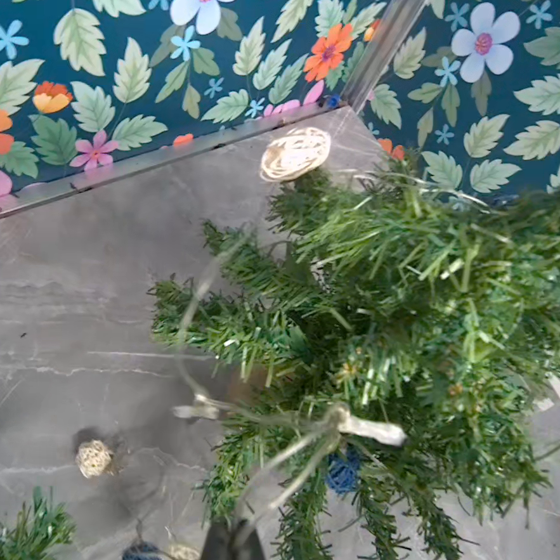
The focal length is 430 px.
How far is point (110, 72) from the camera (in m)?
0.452
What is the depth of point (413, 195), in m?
0.188
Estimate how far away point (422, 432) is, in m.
0.244
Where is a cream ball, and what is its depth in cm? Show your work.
Location: (297, 153)
Edge pixels: (260, 171), (330, 135)
Size in the image = √((330 − 260)² + (171 − 135)²) = 79 px
True size ≈ 3.9 cm
Distance = focal length × true size / size in the image = 430 × 3.9 / 79 = 21.2 cm
